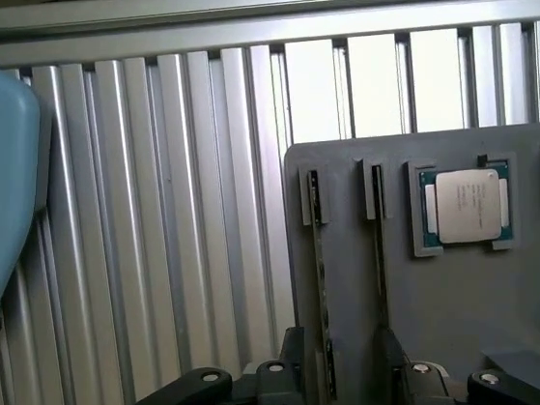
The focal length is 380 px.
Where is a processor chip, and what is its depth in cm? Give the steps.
Position in the image: (470, 216)
Endpoints: (467, 170), (472, 241)
Size in pixels = √((472 - 467)² + (241 - 170)²) = 71 px
Actual size ≈ 4.2 cm
Distance = focal length × actual size / size in pixels = 380 × 4.2 / 71 = 22.5 cm
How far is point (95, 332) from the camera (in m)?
0.25
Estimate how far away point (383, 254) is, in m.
0.22
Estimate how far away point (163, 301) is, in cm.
24.7
